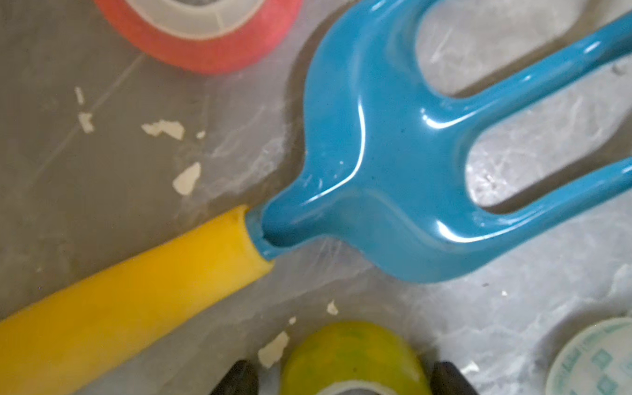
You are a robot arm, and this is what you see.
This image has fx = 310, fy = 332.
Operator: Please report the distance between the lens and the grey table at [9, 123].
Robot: It's 3.6 inches away.
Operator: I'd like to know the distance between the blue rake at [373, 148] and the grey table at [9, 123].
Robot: approx 3.9 inches
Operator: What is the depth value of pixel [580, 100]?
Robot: About 3.2 inches.
